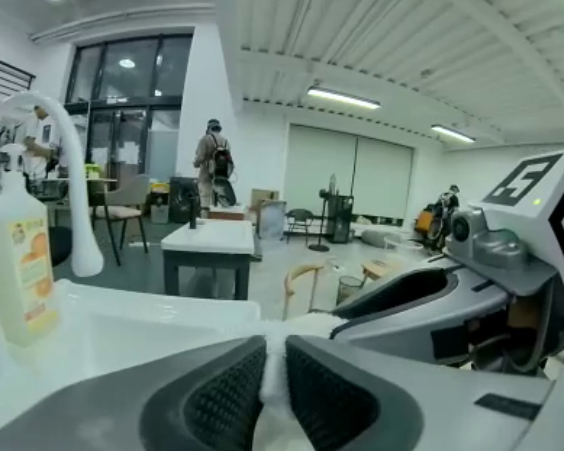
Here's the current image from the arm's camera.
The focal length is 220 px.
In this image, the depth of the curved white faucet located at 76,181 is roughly 0.14 m.
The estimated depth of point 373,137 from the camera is 5.01 m.
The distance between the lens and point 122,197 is 1.54 m.
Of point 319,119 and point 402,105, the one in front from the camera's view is point 402,105.
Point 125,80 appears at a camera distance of 3.88 m.
